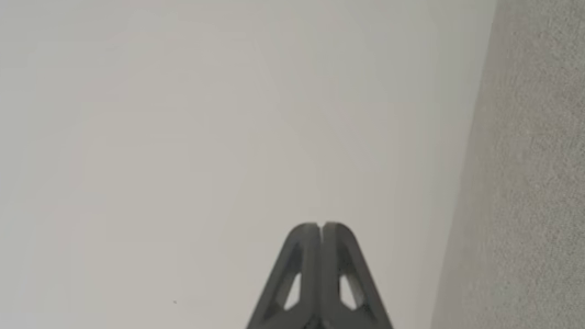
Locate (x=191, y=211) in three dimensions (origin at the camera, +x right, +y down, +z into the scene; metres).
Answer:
(-0.128, 0.059, 0.698)

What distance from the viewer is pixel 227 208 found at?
70.3 cm

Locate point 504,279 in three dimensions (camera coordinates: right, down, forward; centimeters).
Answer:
(12.6, 6.8, 32.0)

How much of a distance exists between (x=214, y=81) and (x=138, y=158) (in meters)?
0.13

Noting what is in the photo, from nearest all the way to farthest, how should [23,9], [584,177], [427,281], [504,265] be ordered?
[584,177] → [504,265] → [23,9] → [427,281]

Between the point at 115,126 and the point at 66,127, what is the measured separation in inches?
2.21

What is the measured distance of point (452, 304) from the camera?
44.0 centimetres

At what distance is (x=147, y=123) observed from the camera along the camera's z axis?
2.120 feet

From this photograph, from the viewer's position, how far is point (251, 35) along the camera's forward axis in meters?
0.61

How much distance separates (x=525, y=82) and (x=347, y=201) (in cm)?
42.3

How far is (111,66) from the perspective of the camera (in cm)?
61.4

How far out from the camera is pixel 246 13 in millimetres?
594

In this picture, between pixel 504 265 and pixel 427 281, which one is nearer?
pixel 504 265

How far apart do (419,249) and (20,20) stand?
1.835 ft

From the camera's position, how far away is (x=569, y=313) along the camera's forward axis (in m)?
0.24

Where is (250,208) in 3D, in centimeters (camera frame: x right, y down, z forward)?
(-5.3, 5.7, 70.5)

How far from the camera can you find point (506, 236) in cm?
31.6

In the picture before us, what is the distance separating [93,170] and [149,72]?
0.465 ft

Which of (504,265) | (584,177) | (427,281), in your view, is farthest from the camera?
(427,281)

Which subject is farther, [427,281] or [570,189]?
[427,281]

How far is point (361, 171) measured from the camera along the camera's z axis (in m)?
0.69

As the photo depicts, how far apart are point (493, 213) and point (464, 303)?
98 millimetres

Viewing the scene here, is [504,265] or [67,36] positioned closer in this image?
[504,265]
